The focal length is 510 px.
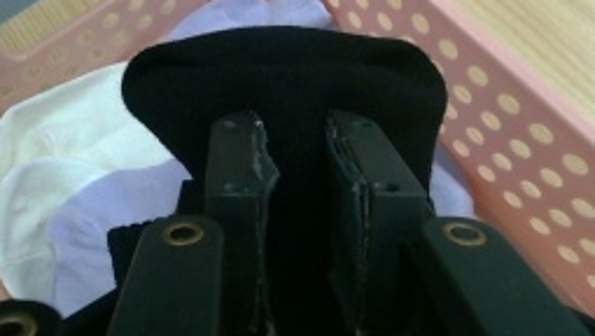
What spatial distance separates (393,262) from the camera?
8.0 centimetres

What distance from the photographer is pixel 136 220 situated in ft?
0.749

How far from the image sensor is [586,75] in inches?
10.85

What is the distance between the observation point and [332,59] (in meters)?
0.114

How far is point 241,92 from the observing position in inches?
4.11

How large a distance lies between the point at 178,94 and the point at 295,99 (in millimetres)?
24

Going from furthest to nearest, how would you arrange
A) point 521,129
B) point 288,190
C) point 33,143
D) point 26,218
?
point 33,143, point 26,218, point 521,129, point 288,190

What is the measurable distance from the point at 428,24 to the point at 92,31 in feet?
0.500

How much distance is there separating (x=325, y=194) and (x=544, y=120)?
0.388 feet

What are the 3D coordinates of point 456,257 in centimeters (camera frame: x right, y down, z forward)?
(2.0, 1.1, 6.9)

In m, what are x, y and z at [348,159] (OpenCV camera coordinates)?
(0.008, -0.002, 0.088)

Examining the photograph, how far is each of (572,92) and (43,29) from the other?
0.288 m

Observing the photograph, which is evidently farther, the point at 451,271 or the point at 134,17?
the point at 134,17

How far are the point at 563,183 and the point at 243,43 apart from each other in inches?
5.71

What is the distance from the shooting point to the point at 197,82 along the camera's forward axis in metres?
0.103

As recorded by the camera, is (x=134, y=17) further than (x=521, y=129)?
Yes

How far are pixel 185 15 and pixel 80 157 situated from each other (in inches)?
3.72

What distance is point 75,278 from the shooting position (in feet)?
0.680

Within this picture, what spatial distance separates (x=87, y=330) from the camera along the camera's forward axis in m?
0.064

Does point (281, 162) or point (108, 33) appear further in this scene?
point (108, 33)

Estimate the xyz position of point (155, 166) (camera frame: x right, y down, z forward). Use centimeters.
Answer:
(-6.9, -0.1, 24.1)

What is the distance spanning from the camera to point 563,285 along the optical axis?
239 mm

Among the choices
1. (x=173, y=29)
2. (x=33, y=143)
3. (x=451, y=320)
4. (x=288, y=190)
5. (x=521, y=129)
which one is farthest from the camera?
(x=173, y=29)
